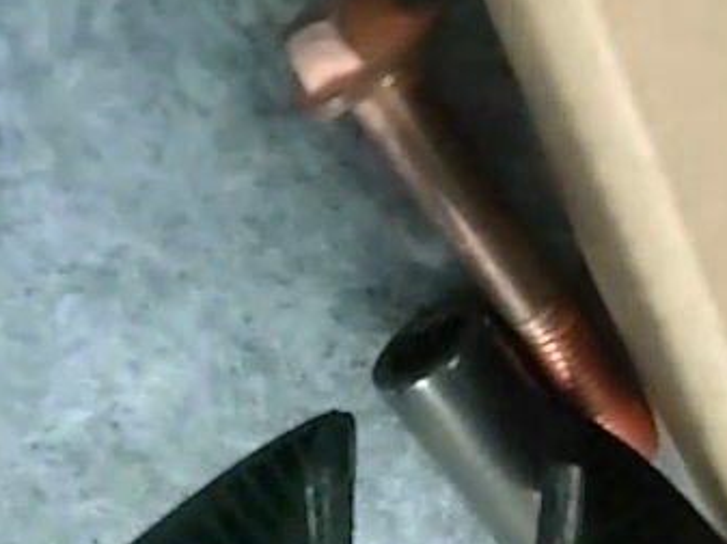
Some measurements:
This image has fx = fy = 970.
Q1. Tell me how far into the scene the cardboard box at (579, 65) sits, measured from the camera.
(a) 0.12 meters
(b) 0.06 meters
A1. (b)

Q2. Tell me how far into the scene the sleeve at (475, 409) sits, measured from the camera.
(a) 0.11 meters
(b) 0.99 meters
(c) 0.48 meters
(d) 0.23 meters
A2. (a)

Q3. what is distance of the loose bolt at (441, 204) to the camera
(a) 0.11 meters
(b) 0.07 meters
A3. (a)

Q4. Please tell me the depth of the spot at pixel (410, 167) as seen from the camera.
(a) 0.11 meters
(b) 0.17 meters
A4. (a)

